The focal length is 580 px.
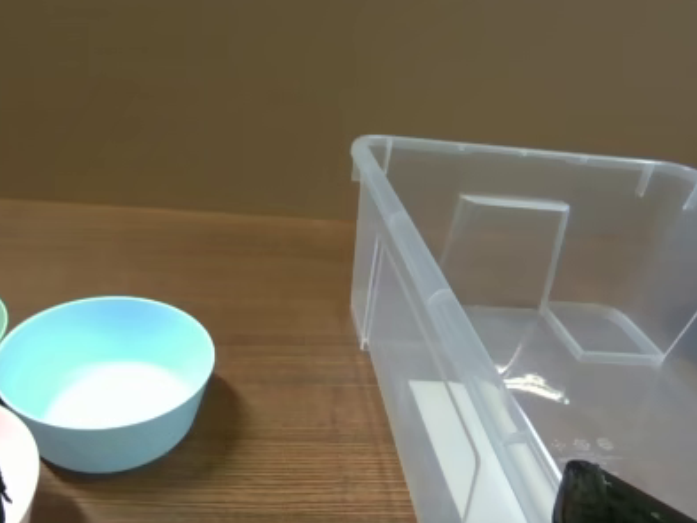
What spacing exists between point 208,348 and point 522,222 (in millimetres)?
276

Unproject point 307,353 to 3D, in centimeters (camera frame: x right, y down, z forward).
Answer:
(-3.1, 6.8, 41.8)

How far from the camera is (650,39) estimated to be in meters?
0.60

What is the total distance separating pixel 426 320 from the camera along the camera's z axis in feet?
0.83

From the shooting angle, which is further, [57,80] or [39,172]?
[39,172]

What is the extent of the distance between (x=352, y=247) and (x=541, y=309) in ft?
0.61

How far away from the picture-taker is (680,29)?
599mm

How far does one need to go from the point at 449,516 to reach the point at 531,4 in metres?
0.49

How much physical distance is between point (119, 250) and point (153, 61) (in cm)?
18.4

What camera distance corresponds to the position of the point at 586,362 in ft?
1.51

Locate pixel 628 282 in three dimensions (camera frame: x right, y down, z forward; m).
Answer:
(0.237, 0.019, 0.518)

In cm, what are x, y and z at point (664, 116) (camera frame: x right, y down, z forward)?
(32.5, -15.0, 64.2)

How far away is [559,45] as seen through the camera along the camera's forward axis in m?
0.59

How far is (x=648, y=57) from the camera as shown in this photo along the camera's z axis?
23.95 inches

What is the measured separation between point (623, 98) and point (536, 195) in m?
0.23

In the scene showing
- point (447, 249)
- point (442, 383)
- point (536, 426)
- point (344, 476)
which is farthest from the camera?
point (447, 249)

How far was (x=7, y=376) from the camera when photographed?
29.4 cm

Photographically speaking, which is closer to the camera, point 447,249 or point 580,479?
point 580,479

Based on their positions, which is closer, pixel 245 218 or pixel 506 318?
pixel 506 318

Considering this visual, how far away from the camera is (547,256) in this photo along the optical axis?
19.54 inches

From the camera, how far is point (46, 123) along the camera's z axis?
546 millimetres

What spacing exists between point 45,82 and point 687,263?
1.897ft

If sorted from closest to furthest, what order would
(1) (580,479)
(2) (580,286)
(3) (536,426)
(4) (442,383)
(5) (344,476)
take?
1. (1) (580,479)
2. (4) (442,383)
3. (5) (344,476)
4. (3) (536,426)
5. (2) (580,286)
